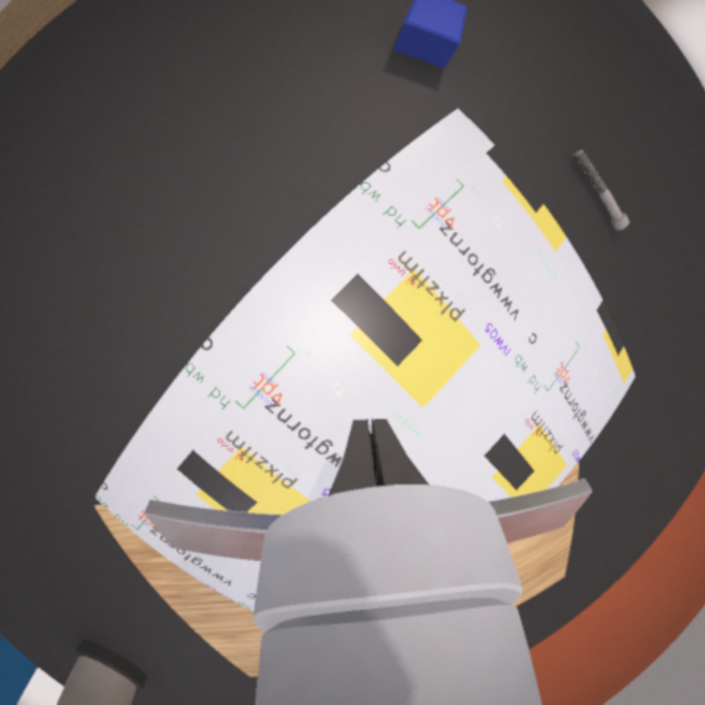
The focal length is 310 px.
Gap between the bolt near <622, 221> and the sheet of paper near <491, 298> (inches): 1.8 inches
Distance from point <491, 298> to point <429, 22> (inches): 5.9 inches
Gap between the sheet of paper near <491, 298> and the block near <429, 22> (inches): 1.2 inches
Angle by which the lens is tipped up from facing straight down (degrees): 11 deg
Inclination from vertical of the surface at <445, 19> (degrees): 90 deg
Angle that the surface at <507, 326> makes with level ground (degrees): 0 deg
